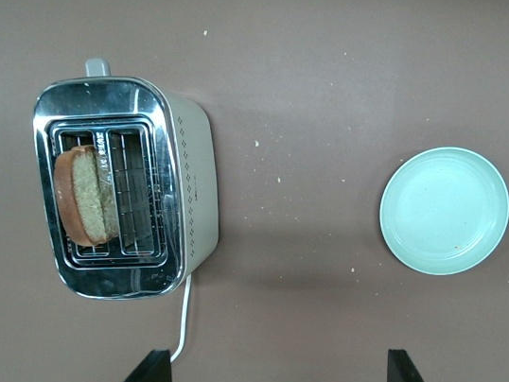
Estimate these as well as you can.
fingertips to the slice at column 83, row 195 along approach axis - 21.2 cm
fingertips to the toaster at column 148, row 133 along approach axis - 23.7 cm
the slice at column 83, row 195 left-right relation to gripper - Left
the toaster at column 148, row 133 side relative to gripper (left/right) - Left
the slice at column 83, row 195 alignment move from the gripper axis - Left: 21.4 cm and up: 6.8 cm
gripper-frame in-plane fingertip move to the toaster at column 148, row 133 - Left: 15.6 cm and up: 13.3 cm
